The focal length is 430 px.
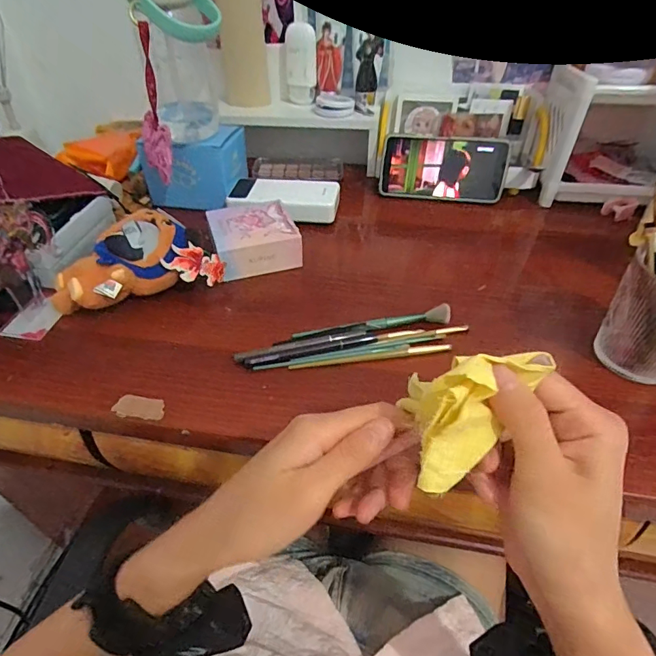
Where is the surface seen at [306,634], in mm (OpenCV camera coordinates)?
(-20, 277, 364)

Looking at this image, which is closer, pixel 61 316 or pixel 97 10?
pixel 61 316

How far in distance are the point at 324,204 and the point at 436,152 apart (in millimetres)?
179

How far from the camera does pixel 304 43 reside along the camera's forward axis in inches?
25.43

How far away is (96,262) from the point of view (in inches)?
16.49

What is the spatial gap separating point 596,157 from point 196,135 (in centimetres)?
56.5

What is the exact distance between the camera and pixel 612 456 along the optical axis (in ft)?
0.62

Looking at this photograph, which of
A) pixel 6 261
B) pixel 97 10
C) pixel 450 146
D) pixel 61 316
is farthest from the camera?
pixel 97 10

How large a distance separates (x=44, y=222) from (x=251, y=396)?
0.925ft

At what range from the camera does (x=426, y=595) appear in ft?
1.46

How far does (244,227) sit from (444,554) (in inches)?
18.05

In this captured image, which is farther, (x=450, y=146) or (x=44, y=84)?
(x=44, y=84)

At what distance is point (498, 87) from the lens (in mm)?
671

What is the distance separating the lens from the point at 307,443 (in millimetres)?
214

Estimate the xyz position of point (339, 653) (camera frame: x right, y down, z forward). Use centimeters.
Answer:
(0.9, 28.0, 34.6)

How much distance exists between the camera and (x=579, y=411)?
0.640 ft

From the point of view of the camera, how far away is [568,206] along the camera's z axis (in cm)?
61.8

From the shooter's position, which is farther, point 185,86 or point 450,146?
point 450,146

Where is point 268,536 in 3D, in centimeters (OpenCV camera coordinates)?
(-3.0, 10.4, 20.4)

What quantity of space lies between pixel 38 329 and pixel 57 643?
0.29 metres

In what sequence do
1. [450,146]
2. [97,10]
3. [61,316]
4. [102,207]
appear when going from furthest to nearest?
[97,10] > [450,146] > [102,207] > [61,316]

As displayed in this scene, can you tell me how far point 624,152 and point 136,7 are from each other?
2.239 ft

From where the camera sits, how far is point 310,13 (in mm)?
637
